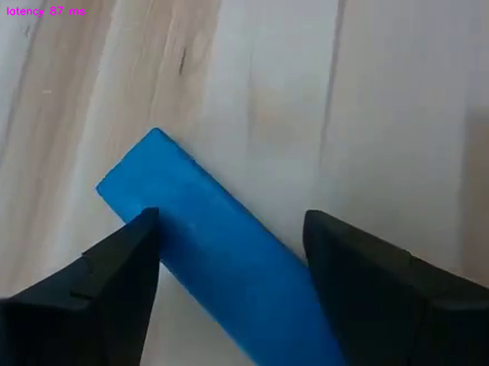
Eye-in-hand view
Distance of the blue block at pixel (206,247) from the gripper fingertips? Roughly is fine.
~14 millimetres
